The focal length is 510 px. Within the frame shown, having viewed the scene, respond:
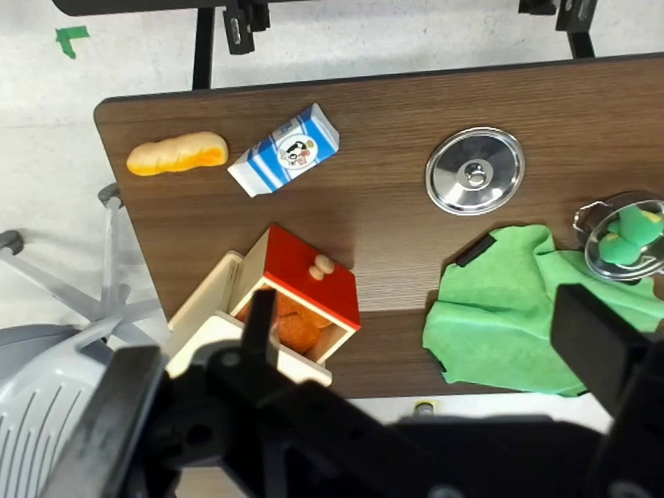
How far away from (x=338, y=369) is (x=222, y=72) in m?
0.735

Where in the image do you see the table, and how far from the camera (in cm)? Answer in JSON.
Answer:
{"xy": [387, 265], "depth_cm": 58.1}

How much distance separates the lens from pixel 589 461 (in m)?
0.086

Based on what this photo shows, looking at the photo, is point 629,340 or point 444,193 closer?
point 629,340

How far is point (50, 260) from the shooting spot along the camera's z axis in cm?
148.5

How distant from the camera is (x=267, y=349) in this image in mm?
125

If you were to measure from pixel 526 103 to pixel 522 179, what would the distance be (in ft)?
0.259

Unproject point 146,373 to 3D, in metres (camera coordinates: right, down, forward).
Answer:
(-0.039, 0.027, 0.108)

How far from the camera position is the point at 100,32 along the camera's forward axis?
1.110m

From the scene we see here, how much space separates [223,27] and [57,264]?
887 mm

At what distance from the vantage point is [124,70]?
1156 mm

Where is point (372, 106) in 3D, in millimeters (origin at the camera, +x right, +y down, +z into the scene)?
(38, -133, 475)

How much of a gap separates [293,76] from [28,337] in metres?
0.780

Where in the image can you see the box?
(209, 338)

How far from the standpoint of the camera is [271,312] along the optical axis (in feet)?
0.463

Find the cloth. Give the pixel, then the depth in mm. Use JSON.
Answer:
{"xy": [498, 319], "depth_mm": 598}

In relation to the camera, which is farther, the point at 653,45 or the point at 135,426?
the point at 653,45

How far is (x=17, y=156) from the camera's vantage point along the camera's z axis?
50.95 inches

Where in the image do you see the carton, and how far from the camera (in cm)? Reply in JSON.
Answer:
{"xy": [294, 151], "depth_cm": 46.3}

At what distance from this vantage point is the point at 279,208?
1.785 feet

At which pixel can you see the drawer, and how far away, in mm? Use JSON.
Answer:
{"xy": [335, 294], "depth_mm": 538}

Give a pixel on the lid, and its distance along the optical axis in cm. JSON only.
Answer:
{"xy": [474, 181], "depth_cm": 51.1}

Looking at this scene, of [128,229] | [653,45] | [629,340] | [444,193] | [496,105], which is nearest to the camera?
[629,340]
